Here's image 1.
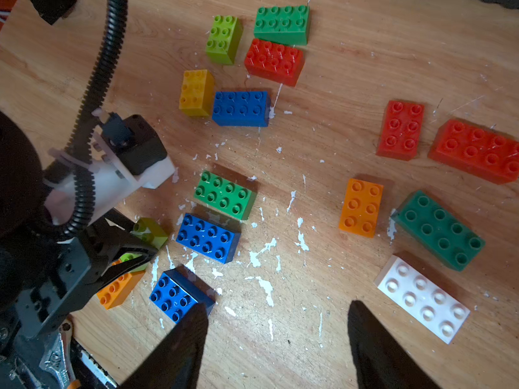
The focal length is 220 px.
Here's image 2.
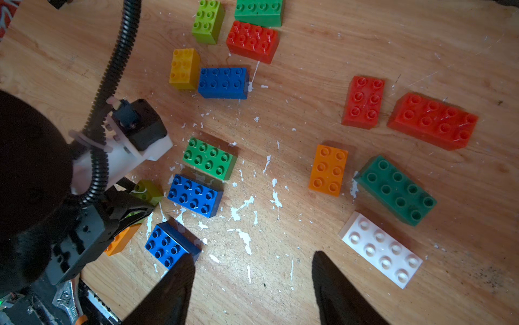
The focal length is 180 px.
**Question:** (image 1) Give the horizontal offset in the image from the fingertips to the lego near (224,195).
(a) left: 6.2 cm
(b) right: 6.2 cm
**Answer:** a

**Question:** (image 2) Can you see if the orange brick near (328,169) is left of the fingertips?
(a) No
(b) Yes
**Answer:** a

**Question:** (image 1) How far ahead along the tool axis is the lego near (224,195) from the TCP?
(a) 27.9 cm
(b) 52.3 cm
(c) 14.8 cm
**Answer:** c

